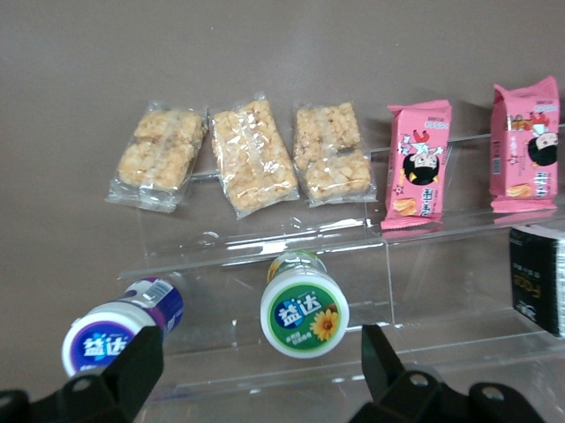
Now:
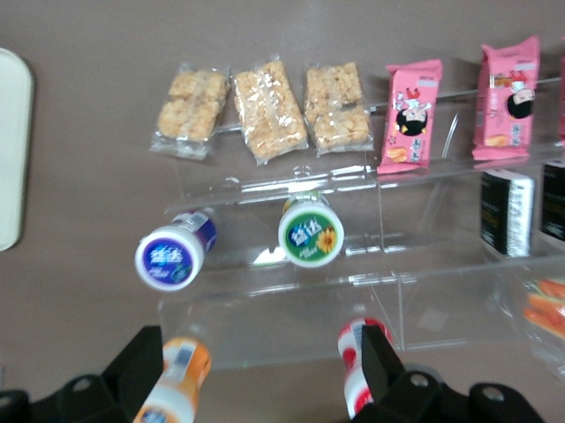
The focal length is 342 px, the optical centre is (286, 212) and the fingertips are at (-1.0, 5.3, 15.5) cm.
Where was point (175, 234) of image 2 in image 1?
[121, 316]
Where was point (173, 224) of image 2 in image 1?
[124, 297]
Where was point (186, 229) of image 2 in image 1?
[140, 306]
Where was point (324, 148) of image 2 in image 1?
[318, 199]
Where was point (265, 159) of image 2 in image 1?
[247, 212]
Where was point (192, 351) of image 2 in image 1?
out of view
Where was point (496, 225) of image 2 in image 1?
[538, 295]
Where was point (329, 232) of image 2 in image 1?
[330, 313]
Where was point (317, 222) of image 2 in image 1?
[316, 297]
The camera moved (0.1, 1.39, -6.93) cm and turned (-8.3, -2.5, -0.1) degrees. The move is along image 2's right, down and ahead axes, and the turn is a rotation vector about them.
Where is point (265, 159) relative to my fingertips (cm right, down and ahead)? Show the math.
Match in image 1: (247, 212)
Lens distortion: small
With the camera's turn undone = (247, 212) rotated by (8.3, 2.5, 0.1) degrees = (262, 162)
Disparity in x = 262 − 265 = -3 px, too small to triangulate
Estimated depth ≈ 39.4 cm
Right of the camera = (x − centre x) × depth ÷ focal length = (265 − 286) × 39.4 ÷ 342 = -2.4 cm
Down from the camera = (y − centre y) × depth ÷ focal length = (159 − 212) × 39.4 ÷ 342 = -6.1 cm
From the fingertips = (right, down, depth) − fingertips = (-2.4, -6.1, 39.4) − (-1.0, 5.3, 15.5) = (-1.4, -11.4, 23.9) cm
Between the fingers? no
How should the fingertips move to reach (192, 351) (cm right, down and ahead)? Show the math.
Match in image 1: out of view, so can't triangulate
Estimated depth ≈ 31.5 cm
Right of the camera ≈ -8.8 cm
Down from the camera ≈ 13.0 cm
From the fingertips = (right, down, depth) − fingertips = (-8.8, 13.0, 31.5) − (-1.0, 5.3, 15.5) = (-7.8, 7.7, 16.0) cm
Between the fingers? no
